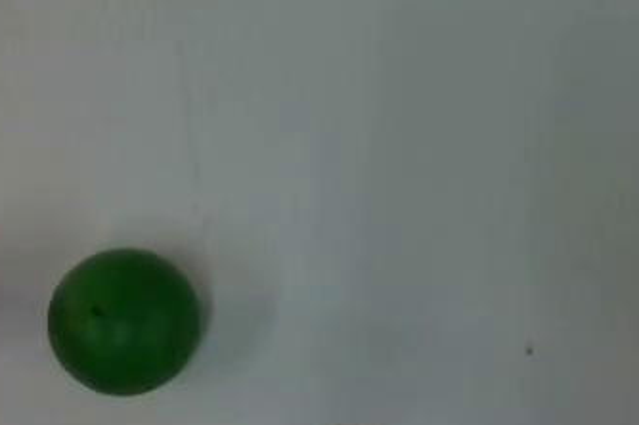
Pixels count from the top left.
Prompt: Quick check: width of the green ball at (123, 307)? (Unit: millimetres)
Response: 42 millimetres

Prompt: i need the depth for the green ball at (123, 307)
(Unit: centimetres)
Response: 33.7 centimetres

